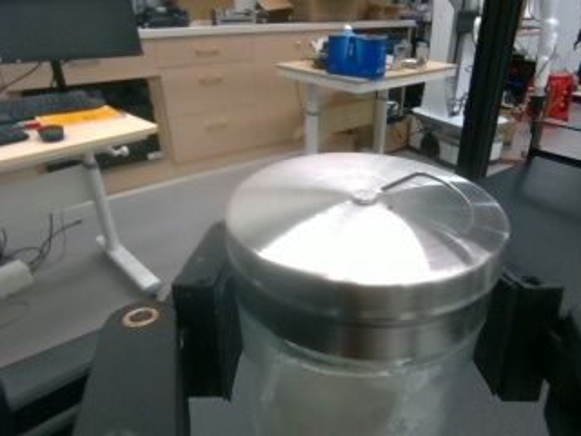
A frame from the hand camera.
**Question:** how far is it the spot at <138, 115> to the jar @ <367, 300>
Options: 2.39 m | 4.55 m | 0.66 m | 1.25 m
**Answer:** 2.39 m

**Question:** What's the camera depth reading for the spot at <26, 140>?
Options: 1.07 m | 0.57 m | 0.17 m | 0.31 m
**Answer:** 1.07 m

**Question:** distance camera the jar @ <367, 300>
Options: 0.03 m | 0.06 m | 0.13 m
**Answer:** 0.06 m

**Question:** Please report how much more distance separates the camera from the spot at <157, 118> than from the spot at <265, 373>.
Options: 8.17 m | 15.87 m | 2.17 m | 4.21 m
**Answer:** 2.17 m

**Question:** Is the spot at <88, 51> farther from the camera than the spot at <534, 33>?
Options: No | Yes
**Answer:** No

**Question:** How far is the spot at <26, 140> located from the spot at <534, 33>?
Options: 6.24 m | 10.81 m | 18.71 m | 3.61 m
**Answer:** 3.61 m

